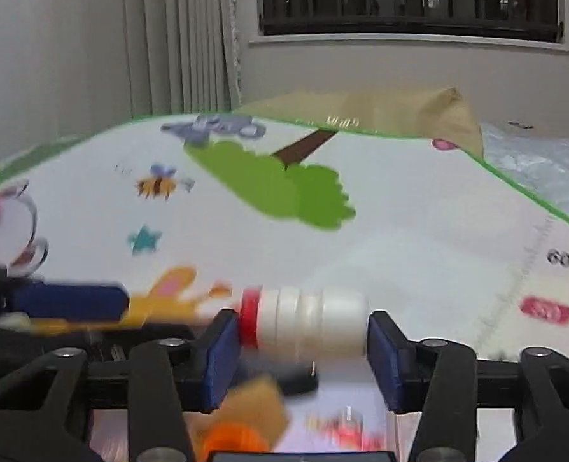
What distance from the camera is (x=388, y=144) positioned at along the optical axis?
30.18 inches

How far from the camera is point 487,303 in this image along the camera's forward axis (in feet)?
1.517

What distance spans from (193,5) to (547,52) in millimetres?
1569

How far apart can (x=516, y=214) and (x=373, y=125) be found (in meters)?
0.345

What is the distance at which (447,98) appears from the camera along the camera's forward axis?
824mm

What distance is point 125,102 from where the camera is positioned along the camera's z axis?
6.681ft

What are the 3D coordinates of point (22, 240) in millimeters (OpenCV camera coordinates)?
(-353, 16, 573)

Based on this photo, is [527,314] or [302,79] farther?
[302,79]

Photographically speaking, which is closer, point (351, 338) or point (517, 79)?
point (351, 338)

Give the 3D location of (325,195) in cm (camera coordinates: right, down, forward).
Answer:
(5.8, -5.0, 67.5)

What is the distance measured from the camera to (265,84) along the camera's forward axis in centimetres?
206.1

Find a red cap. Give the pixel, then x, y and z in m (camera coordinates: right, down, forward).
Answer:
(249,317), at (-0.010, 0.025, 0.138)

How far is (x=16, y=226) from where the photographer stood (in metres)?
0.588

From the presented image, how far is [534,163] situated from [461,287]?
0.538m

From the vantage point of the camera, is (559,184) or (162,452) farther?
(559,184)

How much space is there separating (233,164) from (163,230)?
0.165 m

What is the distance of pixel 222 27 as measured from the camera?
1909 millimetres

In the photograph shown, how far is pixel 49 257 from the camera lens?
0.556m
